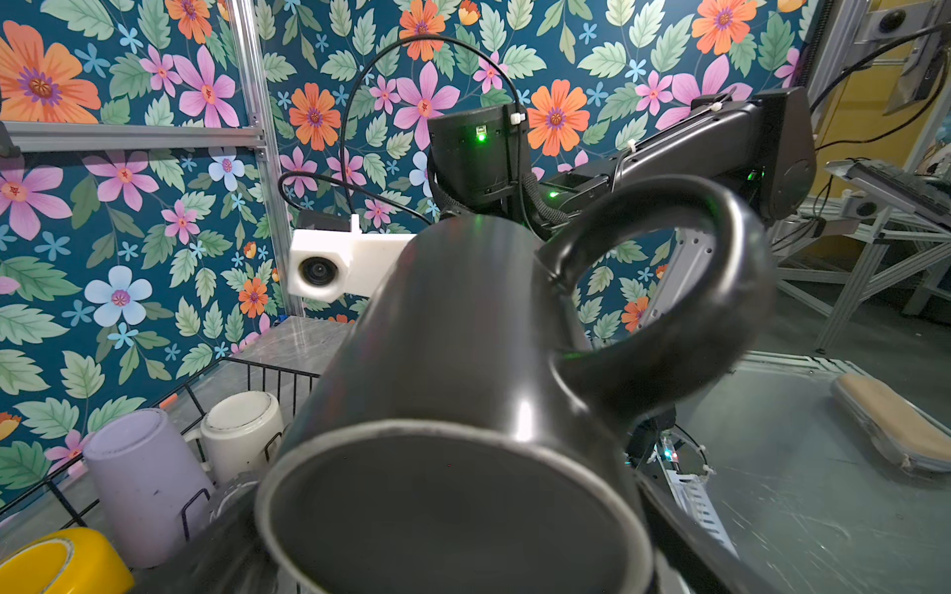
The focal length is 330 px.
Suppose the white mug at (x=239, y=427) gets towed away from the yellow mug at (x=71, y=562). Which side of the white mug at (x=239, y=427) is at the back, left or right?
left

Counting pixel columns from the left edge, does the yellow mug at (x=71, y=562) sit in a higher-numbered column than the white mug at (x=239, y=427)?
no

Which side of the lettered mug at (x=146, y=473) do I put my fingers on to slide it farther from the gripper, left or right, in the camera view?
right

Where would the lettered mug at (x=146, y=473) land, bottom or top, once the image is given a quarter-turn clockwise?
top

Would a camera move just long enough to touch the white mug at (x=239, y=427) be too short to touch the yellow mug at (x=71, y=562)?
no

